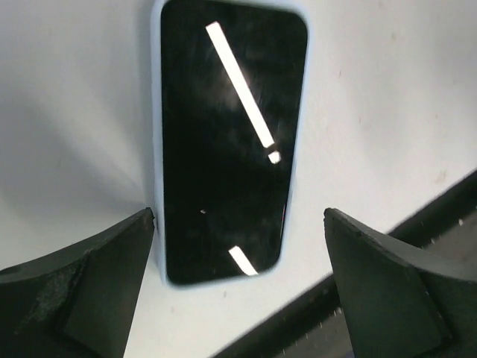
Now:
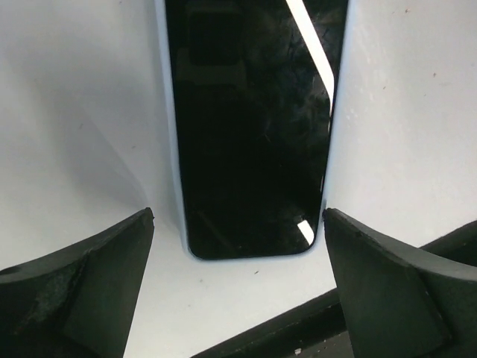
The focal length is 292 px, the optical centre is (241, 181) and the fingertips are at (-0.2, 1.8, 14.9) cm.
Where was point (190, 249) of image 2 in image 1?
[167, 276]
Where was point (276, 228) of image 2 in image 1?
[245, 250]
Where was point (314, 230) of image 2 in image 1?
[278, 248]
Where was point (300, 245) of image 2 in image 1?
[267, 264]
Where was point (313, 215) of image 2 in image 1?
[278, 236]
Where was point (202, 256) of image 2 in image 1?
[178, 281]
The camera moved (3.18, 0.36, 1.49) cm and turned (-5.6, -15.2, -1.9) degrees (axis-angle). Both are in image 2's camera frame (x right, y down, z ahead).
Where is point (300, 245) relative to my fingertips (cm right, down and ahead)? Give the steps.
In image 1: (267, 264)
Lens distortion: small
Corrected for the turn = (267, 264) rotated by (5.6, 15.2, 1.9) degrees = (345, 240)
Shift in x = 345 - 300 = 45 px
Pixels from centre = 345 - 241 = 104 px
Depth = (focal length · move right - pixels from centre · move ahead) / shift = (292 · 3.18 - 104 · 1.49) / 45 = (928.56 - 154.96) / 45 = 773.6 / 45 = 17.2 cm
Right of the camera = (x - centre x) · depth / focal length = (300 - 241) · 17.2 / 292 = 3.5 cm
Down from the camera = (y - centre y) · depth / focal length = (245 - 181) · 17.2 / 292 = 3.8 cm
From the fingertips = (right, down, depth) - fingertips = (3.5, 3.8, 17.2) - (-0.2, 1.8, 14.9) = (3.7, 2.0, 2.3) cm
Between the fingers? no
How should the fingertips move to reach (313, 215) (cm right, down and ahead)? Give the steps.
In image 1: (278, 236)
Lens distortion: small
Corrected for the turn = (278, 236) rotated by (5.6, 15.2, 1.9) degrees = (359, 212)
Shift in x = 359 - 313 = 46 px
Pixels from centre = 359 - 241 = 118 px
Depth = (focal length · move right - pixels from centre · move ahead) / shift = (292 · 3.18 - 118 · 1.49) / 46 = (928.56 - 175.82) / 46 = 752.74 / 46 = 16.4 cm
Right of the camera = (x - centre x) · depth / focal length = (313 - 241) · 16.4 / 292 = 4.0 cm
Down from the camera = (y - centre y) · depth / focal length = (215 - 181) · 16.4 / 292 = 1.9 cm
From the fingertips = (right, down, depth) - fingertips = (4.0, 1.9, 16.4) - (-0.2, 1.8, 14.9) = (4.2, 0.1, 1.5) cm
Between the fingers? maybe
